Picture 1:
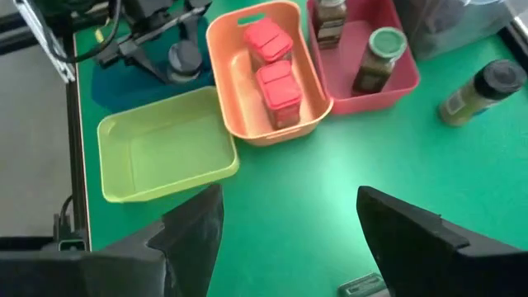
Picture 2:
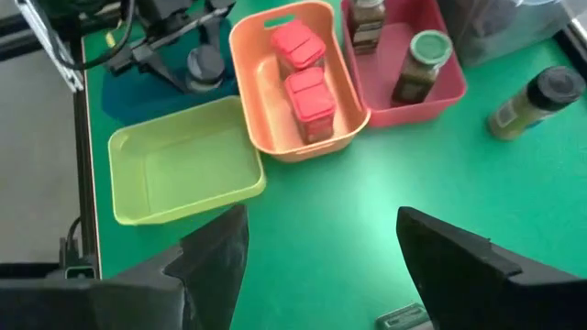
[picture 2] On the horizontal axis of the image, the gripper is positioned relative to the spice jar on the left.
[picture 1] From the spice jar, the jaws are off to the left as seen in the photo.
